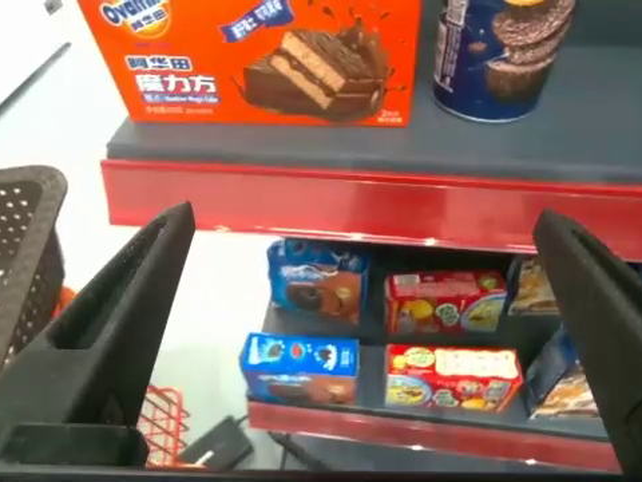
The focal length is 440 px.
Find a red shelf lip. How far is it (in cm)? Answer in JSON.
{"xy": [438, 208], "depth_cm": 23.6}
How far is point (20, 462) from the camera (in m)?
0.061
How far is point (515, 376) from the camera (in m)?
0.471
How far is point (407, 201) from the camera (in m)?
0.237
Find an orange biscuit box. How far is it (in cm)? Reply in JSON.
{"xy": [257, 60], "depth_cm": 23.3}
